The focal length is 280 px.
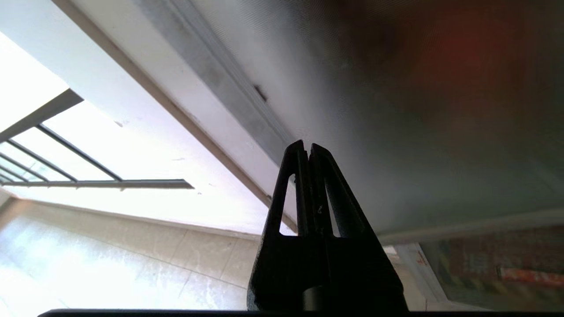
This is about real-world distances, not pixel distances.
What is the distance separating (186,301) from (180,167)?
1.03 meters

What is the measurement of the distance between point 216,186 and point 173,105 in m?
0.50

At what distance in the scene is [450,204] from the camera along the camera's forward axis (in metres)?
0.55

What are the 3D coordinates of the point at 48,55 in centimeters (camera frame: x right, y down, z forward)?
(-80.4, -35.5, 97.1)

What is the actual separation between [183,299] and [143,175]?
861 mm

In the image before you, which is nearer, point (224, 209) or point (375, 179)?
point (375, 179)

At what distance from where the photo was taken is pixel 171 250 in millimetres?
2275

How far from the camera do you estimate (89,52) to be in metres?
0.88

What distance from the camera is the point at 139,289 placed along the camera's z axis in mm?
2199

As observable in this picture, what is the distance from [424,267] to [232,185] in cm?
82.0

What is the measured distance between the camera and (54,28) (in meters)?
0.84

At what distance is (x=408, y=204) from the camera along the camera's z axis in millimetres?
599

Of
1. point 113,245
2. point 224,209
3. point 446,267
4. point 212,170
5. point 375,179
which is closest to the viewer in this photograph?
point 375,179

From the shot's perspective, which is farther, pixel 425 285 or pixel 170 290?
pixel 170 290

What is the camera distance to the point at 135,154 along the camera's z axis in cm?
160.9

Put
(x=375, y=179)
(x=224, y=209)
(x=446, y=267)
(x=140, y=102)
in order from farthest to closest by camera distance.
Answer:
1. (x=224, y=209)
2. (x=140, y=102)
3. (x=446, y=267)
4. (x=375, y=179)

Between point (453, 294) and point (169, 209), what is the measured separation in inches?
71.88

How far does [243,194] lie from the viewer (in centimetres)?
134.4

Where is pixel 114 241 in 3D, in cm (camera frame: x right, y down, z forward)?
(-172.7, 83.3, 290.7)

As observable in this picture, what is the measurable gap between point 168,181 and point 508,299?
168.5 centimetres

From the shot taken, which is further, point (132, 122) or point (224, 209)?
point (224, 209)

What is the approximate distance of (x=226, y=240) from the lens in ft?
6.59

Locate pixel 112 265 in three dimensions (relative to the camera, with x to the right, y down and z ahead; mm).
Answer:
(-1590, 981, 2639)
